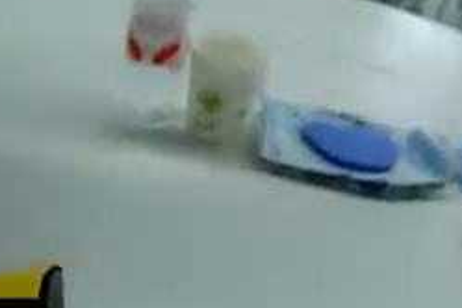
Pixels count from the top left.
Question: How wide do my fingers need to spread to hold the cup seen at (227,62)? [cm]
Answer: Roughly 6.2 cm

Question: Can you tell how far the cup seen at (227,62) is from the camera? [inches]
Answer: Roughly 13.5 in

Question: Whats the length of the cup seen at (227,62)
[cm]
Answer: Roughly 10.0 cm

